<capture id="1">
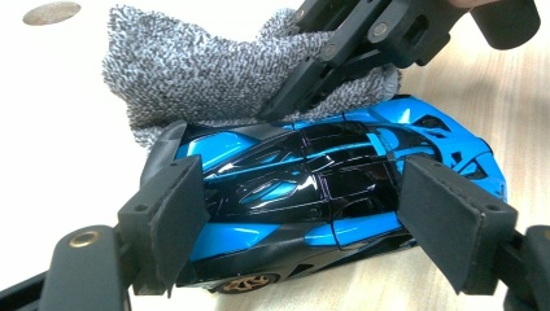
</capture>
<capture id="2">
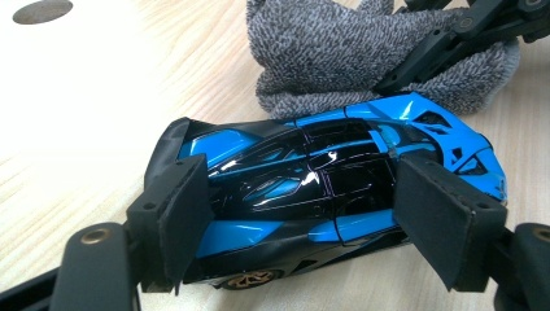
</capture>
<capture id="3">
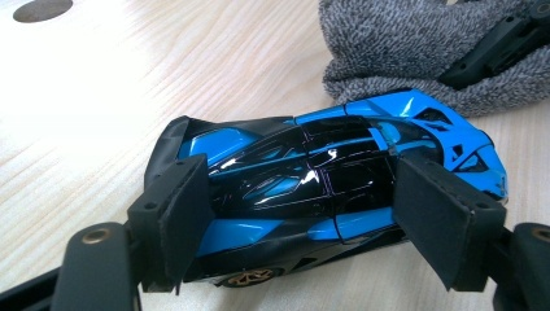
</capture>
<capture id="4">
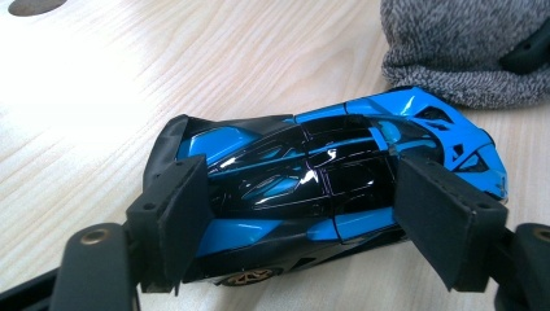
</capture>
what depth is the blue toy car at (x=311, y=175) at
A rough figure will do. 10 centimetres.
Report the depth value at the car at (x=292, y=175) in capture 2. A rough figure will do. Close to 9 centimetres.
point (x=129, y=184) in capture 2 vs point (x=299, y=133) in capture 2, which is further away I'd go with point (x=129, y=184) in capture 2.
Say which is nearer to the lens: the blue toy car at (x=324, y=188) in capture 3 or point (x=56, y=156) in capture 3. It's the blue toy car at (x=324, y=188) in capture 3.
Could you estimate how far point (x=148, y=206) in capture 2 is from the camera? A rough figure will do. Depth: 6 centimetres.
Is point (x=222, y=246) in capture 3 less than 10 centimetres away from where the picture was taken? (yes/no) Yes.
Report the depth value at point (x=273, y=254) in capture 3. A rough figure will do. The depth is 8 centimetres.
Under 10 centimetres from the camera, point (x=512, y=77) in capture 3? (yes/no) No.
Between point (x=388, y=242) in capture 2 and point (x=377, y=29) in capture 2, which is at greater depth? The farther one is point (x=377, y=29) in capture 2.
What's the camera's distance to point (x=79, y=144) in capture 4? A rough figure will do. It's about 16 centimetres away.
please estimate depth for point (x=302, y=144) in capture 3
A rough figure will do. I'd say 10 centimetres.
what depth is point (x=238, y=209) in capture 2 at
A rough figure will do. I'd estimate 9 centimetres.
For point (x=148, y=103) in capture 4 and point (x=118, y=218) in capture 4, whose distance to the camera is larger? Point (x=148, y=103) in capture 4 lies farther out.
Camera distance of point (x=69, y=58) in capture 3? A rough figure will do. About 21 centimetres from the camera.
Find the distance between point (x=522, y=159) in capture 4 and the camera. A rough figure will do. The depth is 14 centimetres.
